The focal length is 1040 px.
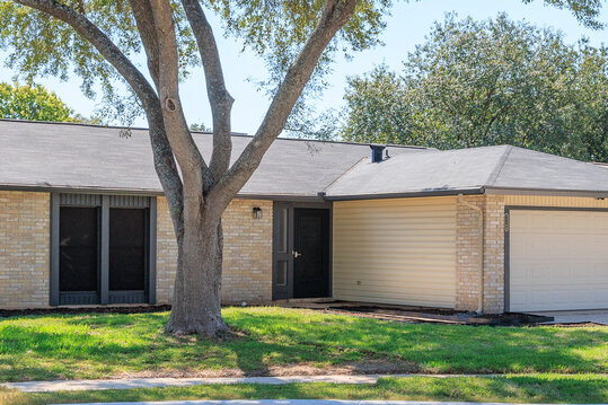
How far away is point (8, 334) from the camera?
1593cm

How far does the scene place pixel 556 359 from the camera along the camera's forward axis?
539 inches

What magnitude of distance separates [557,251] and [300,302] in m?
5.86

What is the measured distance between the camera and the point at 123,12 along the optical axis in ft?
60.3

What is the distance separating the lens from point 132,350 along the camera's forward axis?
14.2 metres

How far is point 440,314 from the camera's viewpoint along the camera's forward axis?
68.3 feet

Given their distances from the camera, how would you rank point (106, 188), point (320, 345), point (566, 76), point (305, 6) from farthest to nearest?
point (566, 76) > point (106, 188) > point (305, 6) > point (320, 345)

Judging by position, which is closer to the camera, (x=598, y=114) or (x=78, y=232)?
(x=78, y=232)

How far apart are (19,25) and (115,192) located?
4.49 meters

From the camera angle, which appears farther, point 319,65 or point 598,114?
point 598,114

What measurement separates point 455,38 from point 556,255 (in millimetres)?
24446

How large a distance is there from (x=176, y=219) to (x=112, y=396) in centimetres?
560

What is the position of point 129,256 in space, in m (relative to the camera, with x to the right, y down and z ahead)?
(-3.76, 1.16, 22.44)

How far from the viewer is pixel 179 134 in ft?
50.2

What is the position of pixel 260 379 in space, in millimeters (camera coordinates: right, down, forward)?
(-510, 2046, 12134)

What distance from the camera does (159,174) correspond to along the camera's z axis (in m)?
16.2

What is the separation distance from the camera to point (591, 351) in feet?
48.0

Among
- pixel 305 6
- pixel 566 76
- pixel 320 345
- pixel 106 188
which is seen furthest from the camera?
pixel 566 76

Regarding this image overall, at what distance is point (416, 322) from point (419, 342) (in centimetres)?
374

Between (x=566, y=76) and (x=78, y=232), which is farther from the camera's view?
(x=566, y=76)

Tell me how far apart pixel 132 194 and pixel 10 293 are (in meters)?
3.24

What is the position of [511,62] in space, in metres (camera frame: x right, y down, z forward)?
(8.60, -5.80, 43.26)

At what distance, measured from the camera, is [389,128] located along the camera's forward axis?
4523 cm
